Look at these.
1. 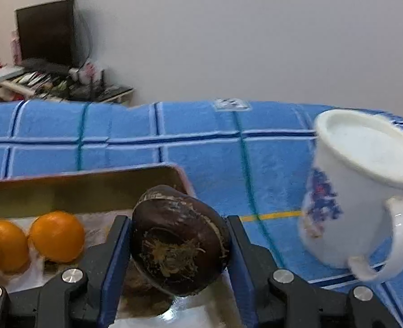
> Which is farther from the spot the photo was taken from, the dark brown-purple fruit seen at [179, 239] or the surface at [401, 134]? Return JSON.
{"estimate": "surface at [401, 134]"}
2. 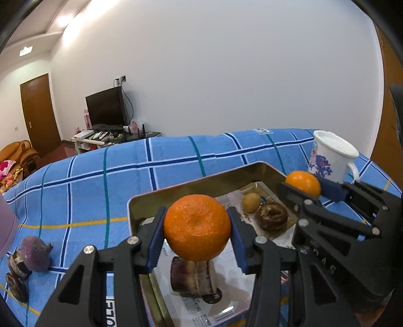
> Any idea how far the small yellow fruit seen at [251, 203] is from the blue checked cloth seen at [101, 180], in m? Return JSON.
{"estimate_m": 0.23}
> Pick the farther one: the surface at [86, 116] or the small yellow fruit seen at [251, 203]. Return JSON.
{"estimate": "surface at [86, 116]"}
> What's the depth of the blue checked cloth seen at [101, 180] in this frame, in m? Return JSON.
{"estimate_m": 0.21}
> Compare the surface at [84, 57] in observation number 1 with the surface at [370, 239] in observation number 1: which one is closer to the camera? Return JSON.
{"estimate": "surface at [370, 239] in observation number 1"}
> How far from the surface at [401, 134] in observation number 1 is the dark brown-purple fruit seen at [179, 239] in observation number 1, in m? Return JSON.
{"estimate_m": 0.20}
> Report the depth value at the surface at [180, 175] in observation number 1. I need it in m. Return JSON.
{"estimate_m": 0.20}
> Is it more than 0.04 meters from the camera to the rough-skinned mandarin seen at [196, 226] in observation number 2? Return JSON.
{"estimate": true}
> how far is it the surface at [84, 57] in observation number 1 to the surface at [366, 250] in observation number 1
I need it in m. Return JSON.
{"estimate_m": 1.78}
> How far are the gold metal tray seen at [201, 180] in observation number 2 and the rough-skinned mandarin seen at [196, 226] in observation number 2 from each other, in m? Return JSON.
{"estimate_m": 0.11}
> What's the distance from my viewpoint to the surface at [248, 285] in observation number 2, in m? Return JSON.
{"estimate_m": 0.11}
